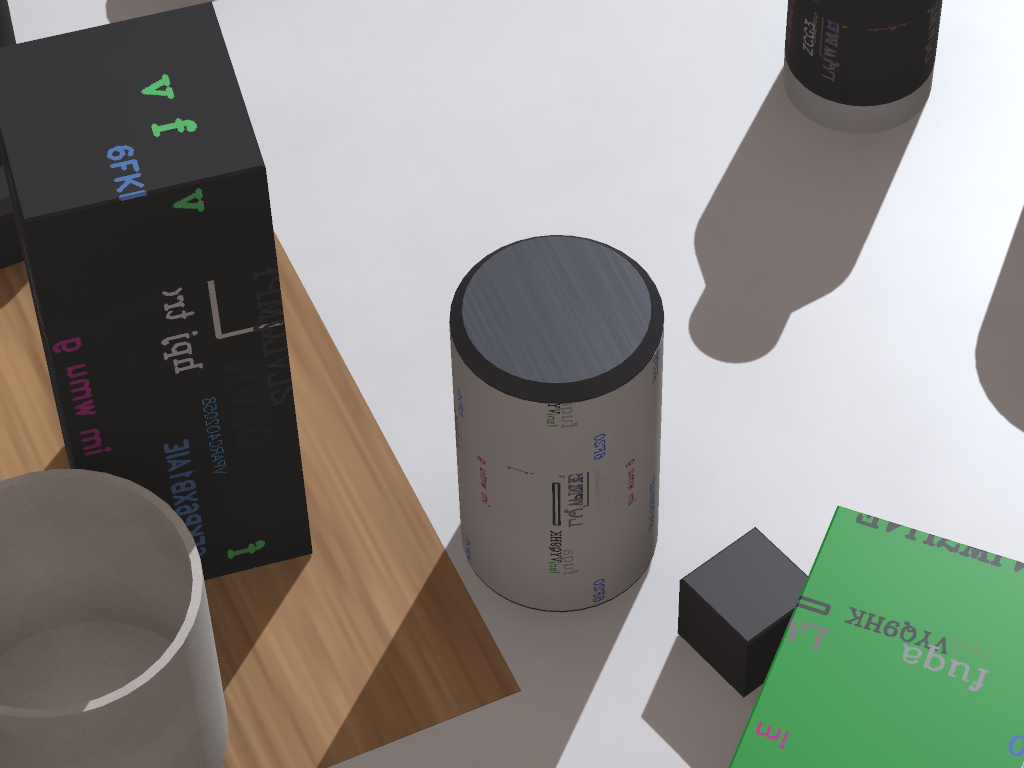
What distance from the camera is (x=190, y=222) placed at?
914 millimetres

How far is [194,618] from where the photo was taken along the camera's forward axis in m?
0.943

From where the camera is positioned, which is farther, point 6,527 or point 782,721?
point 6,527

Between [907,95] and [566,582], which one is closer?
[566,582]

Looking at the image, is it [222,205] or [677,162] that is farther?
[677,162]

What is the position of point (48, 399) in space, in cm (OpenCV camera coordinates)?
(-16.2, 0.5, 110.2)

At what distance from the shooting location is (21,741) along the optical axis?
93.4 centimetres

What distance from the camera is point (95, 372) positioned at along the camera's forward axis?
37.56 inches

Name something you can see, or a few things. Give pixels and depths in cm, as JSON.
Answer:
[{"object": "box", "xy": [158, 275], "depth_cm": 92.8}, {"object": "cube", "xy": [740, 608], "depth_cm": 100.4}]

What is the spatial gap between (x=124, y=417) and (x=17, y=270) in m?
0.182

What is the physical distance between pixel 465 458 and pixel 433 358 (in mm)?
113

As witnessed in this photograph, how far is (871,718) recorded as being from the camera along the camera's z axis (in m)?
0.914

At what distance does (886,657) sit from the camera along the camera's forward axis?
92.7cm

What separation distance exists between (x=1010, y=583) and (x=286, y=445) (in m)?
0.234

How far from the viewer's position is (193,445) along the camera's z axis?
0.995m

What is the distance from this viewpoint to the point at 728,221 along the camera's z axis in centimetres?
114.7

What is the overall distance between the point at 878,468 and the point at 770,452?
0.037m

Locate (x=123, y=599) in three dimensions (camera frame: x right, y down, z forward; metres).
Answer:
(-0.126, 0.070, 1.027)
